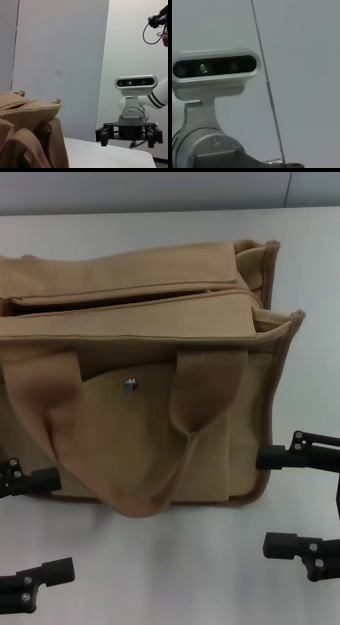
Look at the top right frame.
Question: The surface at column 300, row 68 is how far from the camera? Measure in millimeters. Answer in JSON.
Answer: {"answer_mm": 860}

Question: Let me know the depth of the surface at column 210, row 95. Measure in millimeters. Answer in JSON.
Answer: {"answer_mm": 540}

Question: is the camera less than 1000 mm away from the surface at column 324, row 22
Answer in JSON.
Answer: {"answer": true}

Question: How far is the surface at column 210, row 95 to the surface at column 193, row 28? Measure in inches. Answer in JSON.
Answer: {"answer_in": 12.4}

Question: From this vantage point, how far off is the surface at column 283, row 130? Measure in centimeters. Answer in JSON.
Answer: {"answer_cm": 85.9}

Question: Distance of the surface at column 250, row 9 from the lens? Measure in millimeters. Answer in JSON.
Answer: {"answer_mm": 845}

